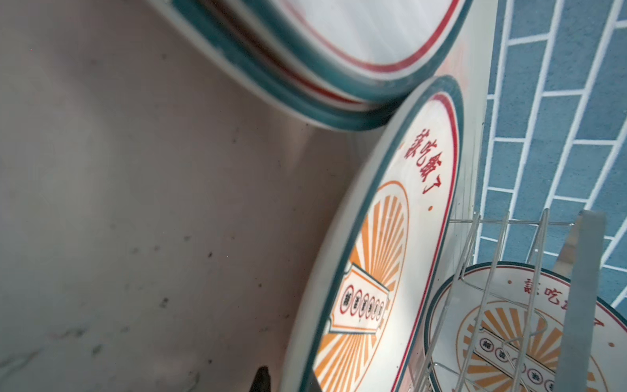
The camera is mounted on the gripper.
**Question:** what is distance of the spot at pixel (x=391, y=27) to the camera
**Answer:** 8.8 cm.

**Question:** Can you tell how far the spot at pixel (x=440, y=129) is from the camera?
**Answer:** 14.6 cm.

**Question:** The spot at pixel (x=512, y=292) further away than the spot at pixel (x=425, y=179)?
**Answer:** Yes.

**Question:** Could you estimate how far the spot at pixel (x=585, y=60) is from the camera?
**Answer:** 34.1 cm.

